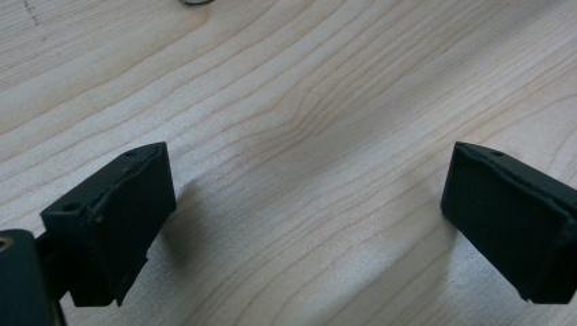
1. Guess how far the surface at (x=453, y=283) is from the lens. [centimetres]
The depth is 10.6 centimetres.
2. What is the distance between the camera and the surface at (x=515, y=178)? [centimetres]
I'd say 7.0 centimetres.
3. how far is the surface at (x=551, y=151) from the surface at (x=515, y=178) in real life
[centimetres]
About 8.1 centimetres apart.
